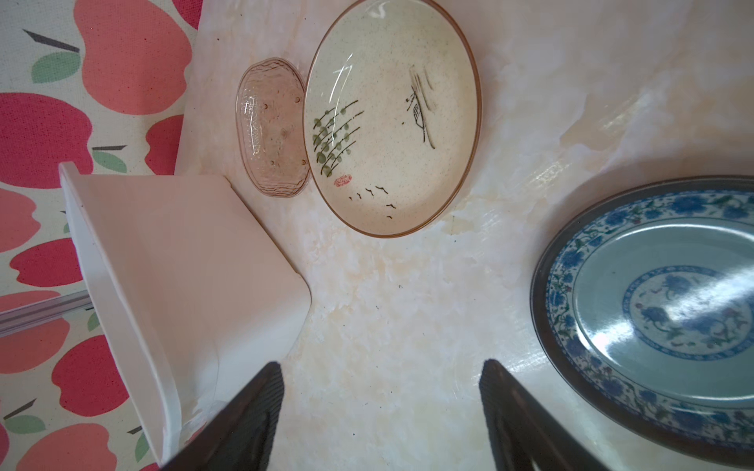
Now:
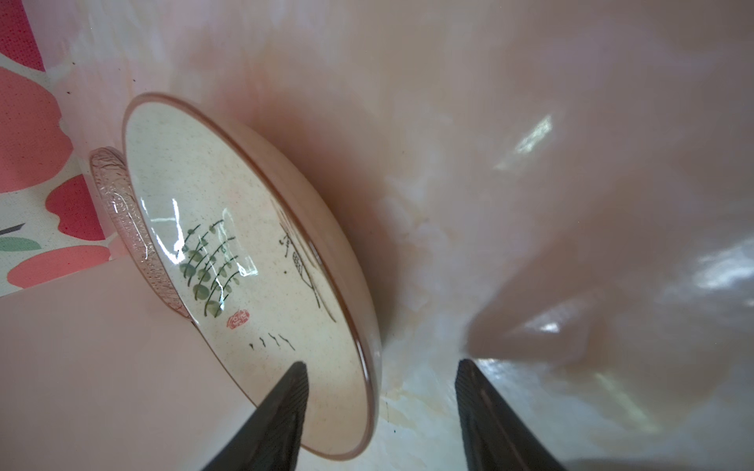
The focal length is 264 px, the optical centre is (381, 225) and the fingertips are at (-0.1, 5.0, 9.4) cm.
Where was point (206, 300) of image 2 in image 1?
[323, 164]
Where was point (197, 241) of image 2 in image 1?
[328, 120]
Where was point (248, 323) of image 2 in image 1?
[349, 184]
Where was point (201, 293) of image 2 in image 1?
[321, 158]
